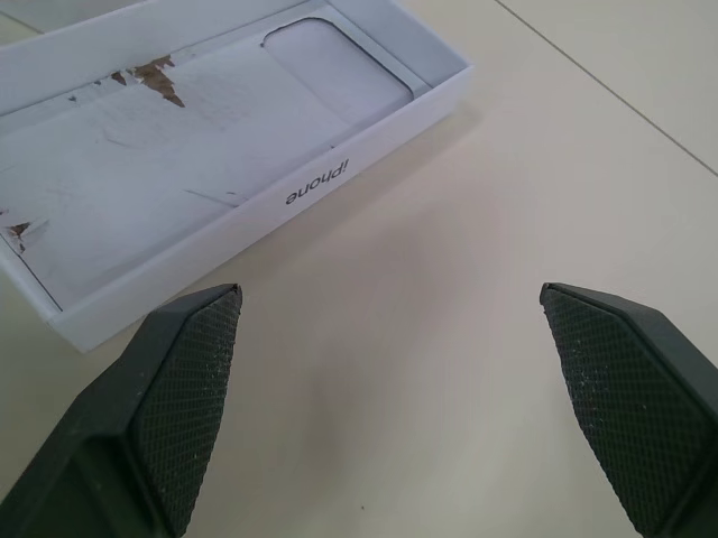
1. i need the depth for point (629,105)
Roughly 0.255 m from the viewpoint.
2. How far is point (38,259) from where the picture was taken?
Estimated at 0.143 m.
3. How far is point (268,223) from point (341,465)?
Just about 0.083 m.
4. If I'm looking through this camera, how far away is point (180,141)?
Roughly 0.178 m.
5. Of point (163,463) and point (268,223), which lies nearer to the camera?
Should be point (163,463).
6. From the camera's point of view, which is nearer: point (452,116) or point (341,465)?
I'd say point (341,465).
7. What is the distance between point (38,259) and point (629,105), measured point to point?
0.301 m
